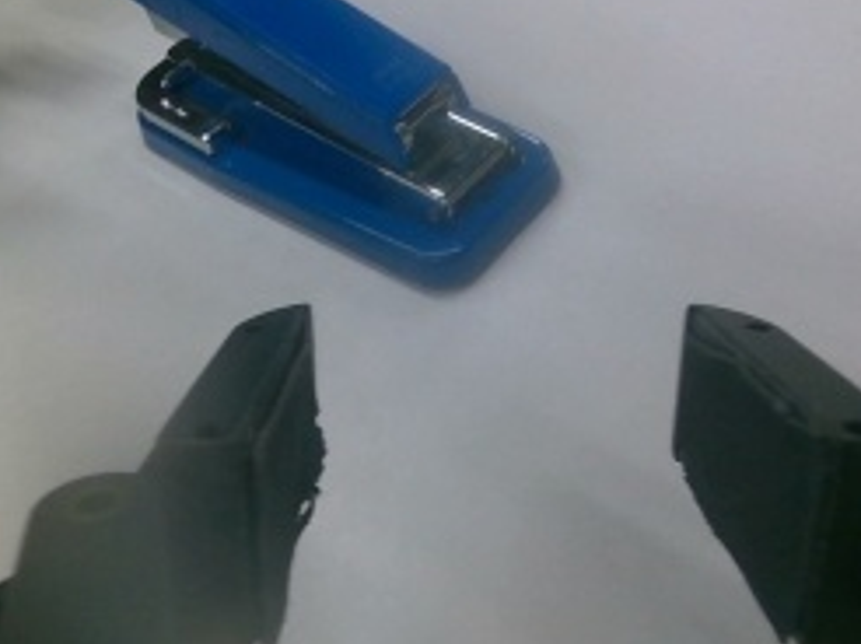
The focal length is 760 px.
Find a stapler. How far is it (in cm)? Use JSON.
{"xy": [299, 106], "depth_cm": 19.5}
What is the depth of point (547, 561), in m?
0.137
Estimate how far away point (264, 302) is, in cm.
18.9
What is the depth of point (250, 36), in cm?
18.1
